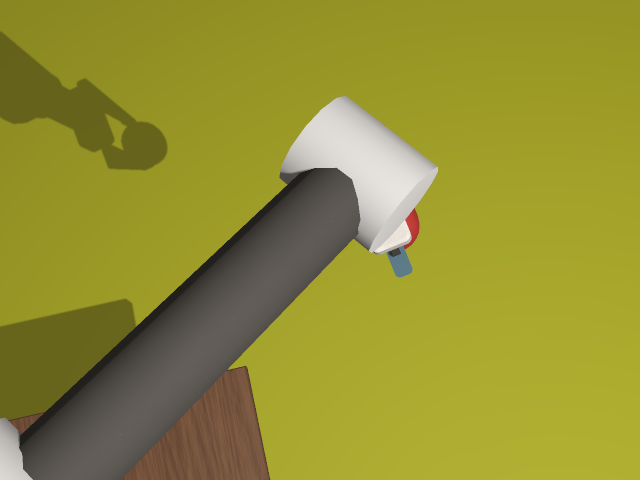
Q: How far does the camera sit from the surface at (594, 215)? (Unit: m)
A: Somewhere near 2.14m.
Q: Between the surface at (52, 323) and the surface at (150, 426), what's closest to the camera?
A: The surface at (150, 426) is nearer.
Q: checking depth order, the surface at (330, 235) or the surface at (453, 149) nearer the camera?
A: That would be the surface at (330, 235).
Q: Estimate the real-world distance between the surface at (150, 426) and the surface at (93, 228). (Unit: m)
A: About 1.74m.
Q: The surface at (151, 160) to the surface at (330, 235), how far? (Unit: m)
A: Roughly 1.72m in a straight line.
